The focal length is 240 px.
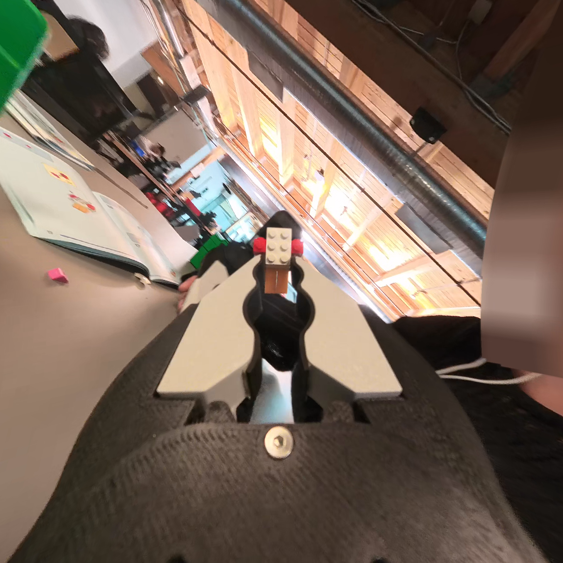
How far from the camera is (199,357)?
0.073 metres

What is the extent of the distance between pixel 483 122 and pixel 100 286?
2.793 m

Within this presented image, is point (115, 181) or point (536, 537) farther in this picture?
point (115, 181)

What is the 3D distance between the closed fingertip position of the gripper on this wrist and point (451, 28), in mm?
3132

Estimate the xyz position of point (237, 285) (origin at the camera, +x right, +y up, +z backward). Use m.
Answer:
(-0.020, -0.002, -0.106)

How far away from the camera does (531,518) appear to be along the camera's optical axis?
0.538 feet

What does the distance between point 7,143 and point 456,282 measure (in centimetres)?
402.7

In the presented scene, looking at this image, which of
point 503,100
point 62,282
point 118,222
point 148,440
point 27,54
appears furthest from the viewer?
point 503,100

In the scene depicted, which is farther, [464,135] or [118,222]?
[464,135]

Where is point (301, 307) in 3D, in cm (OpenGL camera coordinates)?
(0.9, -1.2, -10.8)

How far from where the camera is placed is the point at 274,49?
258.4 centimetres

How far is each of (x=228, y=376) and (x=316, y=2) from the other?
11.079ft

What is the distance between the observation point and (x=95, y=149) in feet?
9.240

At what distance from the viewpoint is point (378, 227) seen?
4879 millimetres

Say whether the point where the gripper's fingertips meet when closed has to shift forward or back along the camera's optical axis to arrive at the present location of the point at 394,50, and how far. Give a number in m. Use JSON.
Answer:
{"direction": "forward", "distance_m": 1.867}

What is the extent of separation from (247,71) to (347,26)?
9.754 feet

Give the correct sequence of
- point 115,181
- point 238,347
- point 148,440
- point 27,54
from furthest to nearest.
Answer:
1. point 115,181
2. point 27,54
3. point 238,347
4. point 148,440

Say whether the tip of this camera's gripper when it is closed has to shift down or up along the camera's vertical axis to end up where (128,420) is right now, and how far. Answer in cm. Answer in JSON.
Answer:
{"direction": "down", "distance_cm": 4.9}

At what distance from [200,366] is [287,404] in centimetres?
35.3

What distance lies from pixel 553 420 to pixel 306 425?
28.5 centimetres

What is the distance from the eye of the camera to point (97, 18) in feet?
15.707

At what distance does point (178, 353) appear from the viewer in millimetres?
74

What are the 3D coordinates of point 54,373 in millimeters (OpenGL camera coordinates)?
(-103, -42, -107)

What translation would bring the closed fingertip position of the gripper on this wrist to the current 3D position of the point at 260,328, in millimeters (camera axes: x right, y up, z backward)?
(-34, -90, -226)

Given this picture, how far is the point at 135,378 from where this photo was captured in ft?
0.219

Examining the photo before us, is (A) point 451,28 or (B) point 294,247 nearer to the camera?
(B) point 294,247

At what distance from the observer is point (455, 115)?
193.3 centimetres
